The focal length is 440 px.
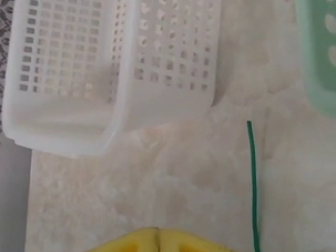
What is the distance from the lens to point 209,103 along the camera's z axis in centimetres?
33.7

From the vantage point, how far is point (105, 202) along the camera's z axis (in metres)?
0.48

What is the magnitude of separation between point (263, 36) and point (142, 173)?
0.18 metres

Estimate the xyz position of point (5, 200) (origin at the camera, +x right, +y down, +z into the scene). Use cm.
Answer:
(-26.7, 12.1, 72.0)

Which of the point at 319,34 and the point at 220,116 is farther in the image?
the point at 220,116

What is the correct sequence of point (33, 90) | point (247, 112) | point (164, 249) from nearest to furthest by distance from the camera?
point (164, 249), point (247, 112), point (33, 90)

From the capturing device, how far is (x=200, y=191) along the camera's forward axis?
1.153 ft

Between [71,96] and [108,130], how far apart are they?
0.23 metres

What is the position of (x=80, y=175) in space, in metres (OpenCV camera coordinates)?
(-0.106, 0.060, 0.535)

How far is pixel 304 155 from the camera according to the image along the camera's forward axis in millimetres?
275

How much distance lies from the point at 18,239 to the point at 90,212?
0.938 ft

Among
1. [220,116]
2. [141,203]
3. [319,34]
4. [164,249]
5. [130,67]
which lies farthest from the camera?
[141,203]

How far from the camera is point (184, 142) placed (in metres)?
0.37

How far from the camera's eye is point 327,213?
259 mm

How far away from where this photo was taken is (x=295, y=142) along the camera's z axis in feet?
0.92

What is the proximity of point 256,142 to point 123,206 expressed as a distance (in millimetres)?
187

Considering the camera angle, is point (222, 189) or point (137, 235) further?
point (222, 189)

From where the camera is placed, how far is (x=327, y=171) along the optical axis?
260 mm

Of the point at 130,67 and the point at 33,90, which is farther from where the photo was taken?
the point at 33,90

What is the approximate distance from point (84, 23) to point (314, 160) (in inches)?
12.26

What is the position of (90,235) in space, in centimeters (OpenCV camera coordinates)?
(-8.7, 12.2, 49.8)

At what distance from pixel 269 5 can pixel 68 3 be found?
253 millimetres

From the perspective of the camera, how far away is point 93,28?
0.49m
